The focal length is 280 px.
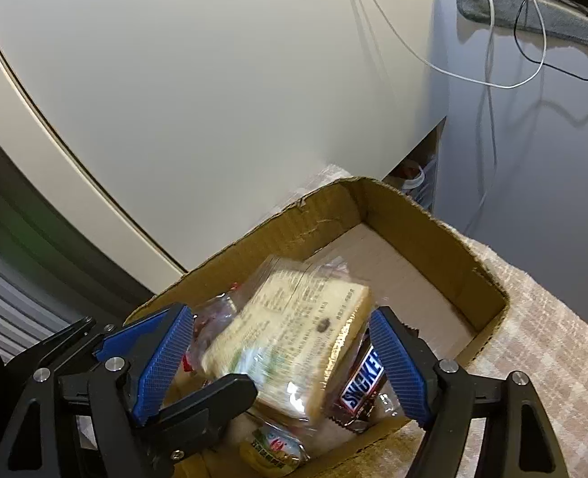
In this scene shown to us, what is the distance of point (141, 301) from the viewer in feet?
1.39

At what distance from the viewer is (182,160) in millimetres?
237

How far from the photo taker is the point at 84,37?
0.395 ft

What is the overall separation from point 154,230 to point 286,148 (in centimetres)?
17.2

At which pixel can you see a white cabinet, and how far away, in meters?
(187, 86), 0.203 meters

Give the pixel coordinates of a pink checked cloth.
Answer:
[548,357]

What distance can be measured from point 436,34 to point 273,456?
65.2 cm

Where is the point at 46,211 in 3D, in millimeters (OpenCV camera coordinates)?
(-328, -35, 258)

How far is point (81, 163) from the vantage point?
174mm

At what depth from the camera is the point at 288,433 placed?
0.16 metres

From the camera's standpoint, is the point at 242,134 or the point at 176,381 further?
the point at 242,134

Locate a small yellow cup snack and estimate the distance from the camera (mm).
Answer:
(273, 452), 145 mm

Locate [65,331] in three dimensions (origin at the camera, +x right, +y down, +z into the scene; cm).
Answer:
(-13.9, 5.8, 12.1)

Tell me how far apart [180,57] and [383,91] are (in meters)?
0.30

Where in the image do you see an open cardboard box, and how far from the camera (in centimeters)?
(449, 257), 17.6 centimeters

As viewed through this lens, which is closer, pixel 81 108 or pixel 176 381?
pixel 81 108

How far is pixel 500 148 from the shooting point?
0.47m

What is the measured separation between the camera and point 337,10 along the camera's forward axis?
244 millimetres

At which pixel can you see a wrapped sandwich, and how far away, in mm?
(290,333), 164 mm

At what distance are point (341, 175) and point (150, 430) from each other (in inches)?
12.36

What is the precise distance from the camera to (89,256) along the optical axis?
331mm

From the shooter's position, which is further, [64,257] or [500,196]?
[500,196]
